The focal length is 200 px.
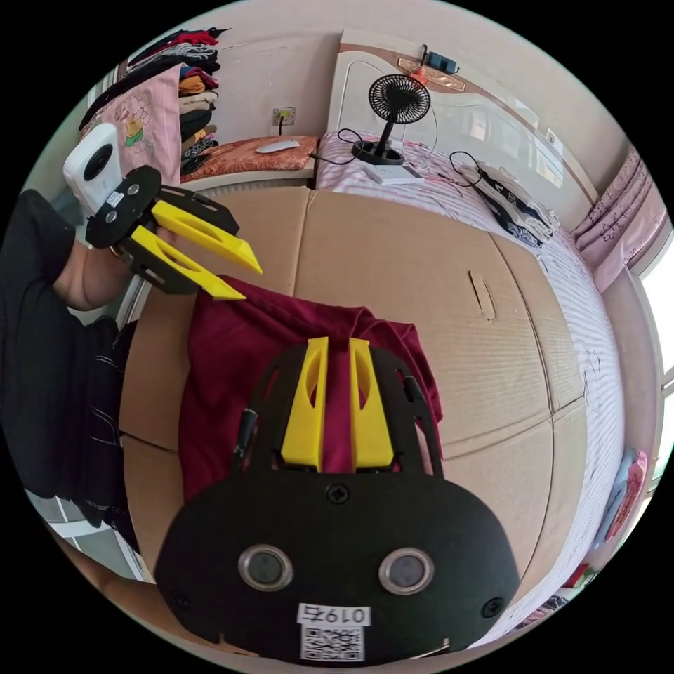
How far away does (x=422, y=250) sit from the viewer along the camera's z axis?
35.5 cm

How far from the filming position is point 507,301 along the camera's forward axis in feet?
1.157

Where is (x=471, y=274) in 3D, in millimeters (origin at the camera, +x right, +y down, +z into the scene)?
(295, -146, 359)

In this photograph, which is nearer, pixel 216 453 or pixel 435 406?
pixel 216 453

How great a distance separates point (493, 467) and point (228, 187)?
1.131 meters

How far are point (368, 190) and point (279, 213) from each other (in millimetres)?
271

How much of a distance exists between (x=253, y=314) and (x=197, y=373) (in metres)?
0.102

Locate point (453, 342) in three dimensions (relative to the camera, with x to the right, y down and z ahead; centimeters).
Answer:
(18.9, 0.2, 28.6)

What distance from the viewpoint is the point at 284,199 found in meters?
0.362

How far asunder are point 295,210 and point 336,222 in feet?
0.296

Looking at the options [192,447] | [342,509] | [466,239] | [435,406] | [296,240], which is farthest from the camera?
[466,239]

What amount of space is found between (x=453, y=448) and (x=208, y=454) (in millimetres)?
307

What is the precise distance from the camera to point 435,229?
396 mm

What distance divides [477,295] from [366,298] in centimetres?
24.9

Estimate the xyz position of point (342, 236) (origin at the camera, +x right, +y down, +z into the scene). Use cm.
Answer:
(1.0, -19.3, 33.4)

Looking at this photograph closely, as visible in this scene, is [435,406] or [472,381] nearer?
[435,406]

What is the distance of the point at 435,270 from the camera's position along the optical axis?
0.339 meters

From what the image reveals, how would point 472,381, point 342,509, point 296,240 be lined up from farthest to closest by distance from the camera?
point 296,240 → point 472,381 → point 342,509

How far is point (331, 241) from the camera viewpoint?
32.6cm

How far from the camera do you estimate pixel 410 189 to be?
1.608 feet

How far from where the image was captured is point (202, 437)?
6.93 inches

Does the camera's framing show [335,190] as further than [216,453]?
Yes

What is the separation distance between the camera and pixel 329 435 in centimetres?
20.5
